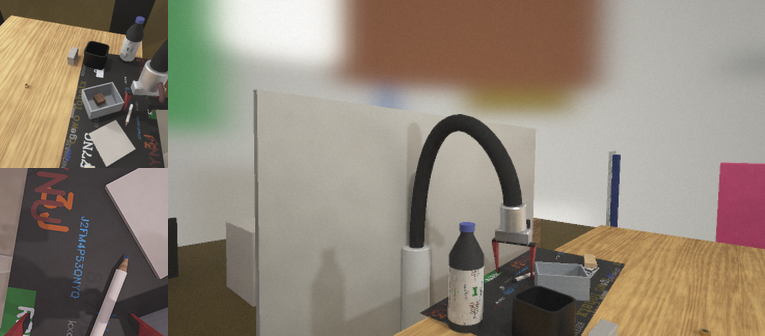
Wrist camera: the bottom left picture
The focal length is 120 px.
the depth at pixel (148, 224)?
131 millimetres

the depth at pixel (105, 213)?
131 millimetres

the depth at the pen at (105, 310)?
111 millimetres

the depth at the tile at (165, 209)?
135 millimetres

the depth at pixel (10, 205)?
625 millimetres

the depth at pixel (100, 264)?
125 millimetres

